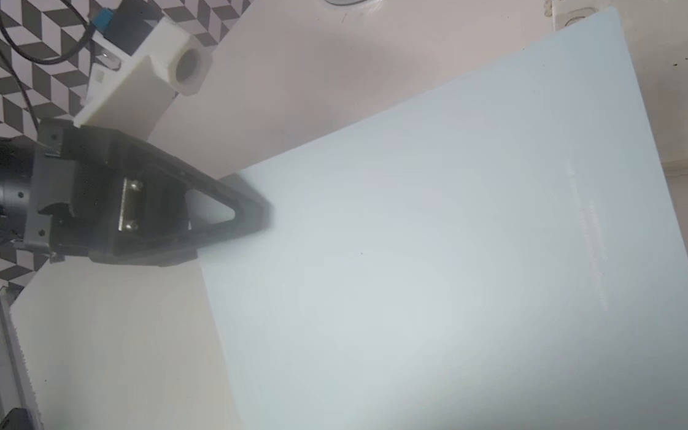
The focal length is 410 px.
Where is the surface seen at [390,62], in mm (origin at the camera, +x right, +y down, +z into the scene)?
(47, -135, 406)

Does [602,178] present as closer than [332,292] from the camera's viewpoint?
Yes

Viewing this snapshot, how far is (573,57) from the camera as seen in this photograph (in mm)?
200

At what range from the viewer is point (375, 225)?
228 millimetres

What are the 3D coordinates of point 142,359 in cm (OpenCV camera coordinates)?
(-18.3, 12.5, 38.3)

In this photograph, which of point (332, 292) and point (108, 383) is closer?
point (332, 292)

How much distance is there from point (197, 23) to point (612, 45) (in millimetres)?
540

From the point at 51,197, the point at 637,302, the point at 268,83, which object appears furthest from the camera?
the point at 268,83

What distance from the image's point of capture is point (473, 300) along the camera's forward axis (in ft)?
0.688

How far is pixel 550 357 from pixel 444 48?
11.02 inches

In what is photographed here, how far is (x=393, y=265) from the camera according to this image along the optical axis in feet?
0.737

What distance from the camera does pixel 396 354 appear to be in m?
0.225

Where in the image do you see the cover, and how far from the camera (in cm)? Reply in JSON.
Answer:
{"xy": [444, 256], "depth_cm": 21.5}

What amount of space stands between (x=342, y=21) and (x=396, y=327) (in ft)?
1.187

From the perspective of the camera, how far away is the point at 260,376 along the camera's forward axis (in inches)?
10.16

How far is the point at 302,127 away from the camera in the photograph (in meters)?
0.422

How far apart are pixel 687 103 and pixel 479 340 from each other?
0.193 meters

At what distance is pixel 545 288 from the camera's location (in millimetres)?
196
